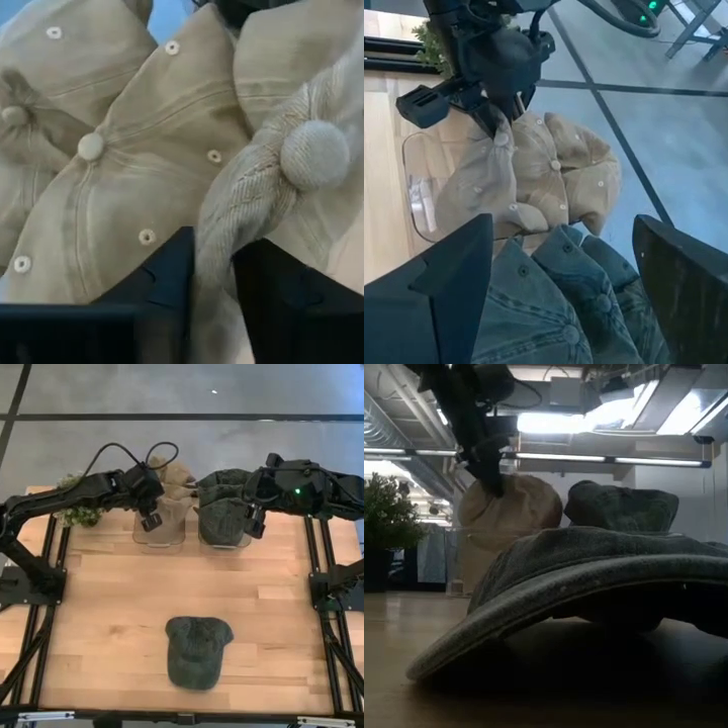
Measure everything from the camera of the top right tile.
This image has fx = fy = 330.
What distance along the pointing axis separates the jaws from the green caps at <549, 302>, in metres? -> 0.150 m along the approach axis.
